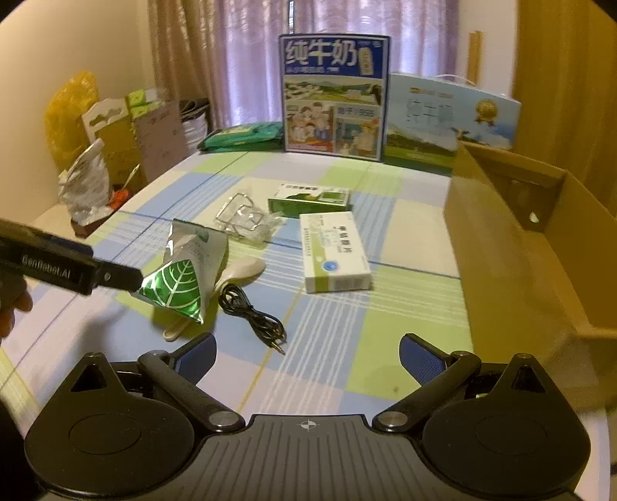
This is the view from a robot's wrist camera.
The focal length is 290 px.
Not the length, the width: how wide is the white-green carton located at (332, 253)? No need to be exact. Spell it out. Seven centimetres.
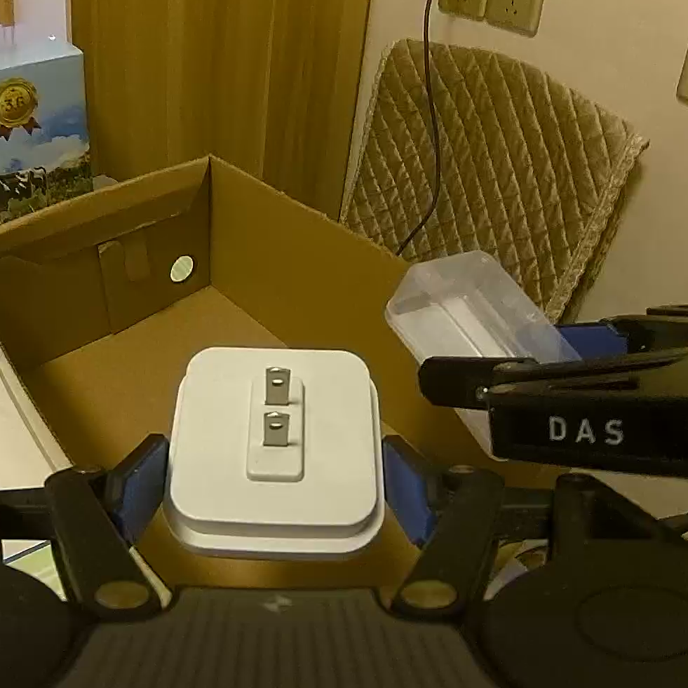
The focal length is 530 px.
Not the length, the width: how wide is the charger located at (274, 459)? No need to be exact. Spell it out. Six centimetres.
